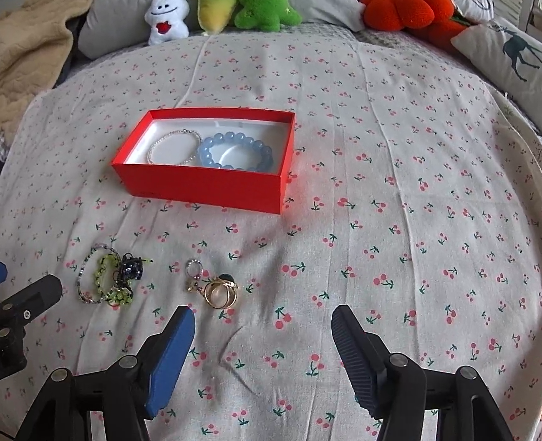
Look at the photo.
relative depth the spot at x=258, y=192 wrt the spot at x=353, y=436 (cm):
10.3
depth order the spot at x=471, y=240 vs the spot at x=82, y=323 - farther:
spot at x=471, y=240
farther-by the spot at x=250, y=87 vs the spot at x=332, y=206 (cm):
11.7
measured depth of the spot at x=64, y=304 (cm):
19.5
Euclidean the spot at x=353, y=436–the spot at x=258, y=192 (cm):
21.6
